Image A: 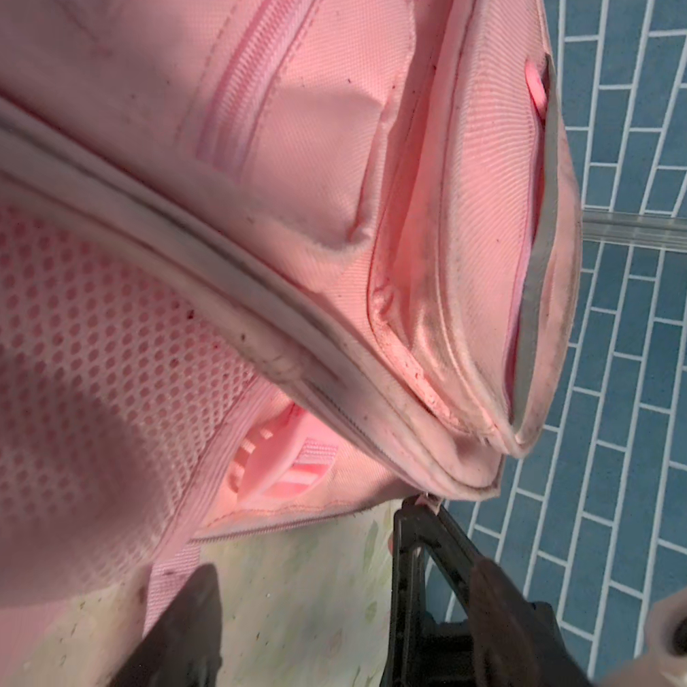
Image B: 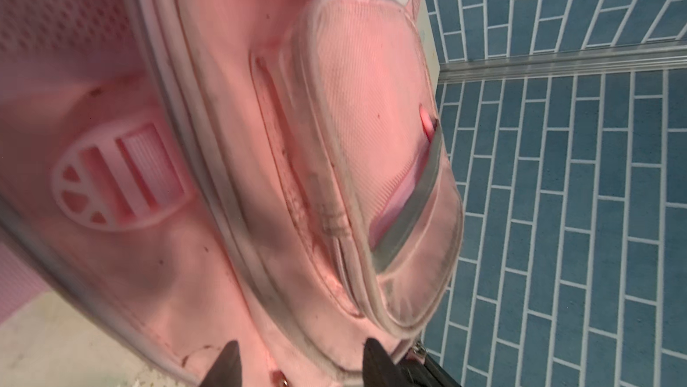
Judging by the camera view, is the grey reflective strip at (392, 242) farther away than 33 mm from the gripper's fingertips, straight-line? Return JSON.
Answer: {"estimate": true}
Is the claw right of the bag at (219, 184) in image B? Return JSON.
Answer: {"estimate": true}
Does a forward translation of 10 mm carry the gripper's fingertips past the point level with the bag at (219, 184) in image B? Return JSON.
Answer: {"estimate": false}
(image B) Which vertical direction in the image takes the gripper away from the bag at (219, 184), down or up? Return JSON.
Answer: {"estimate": "down"}
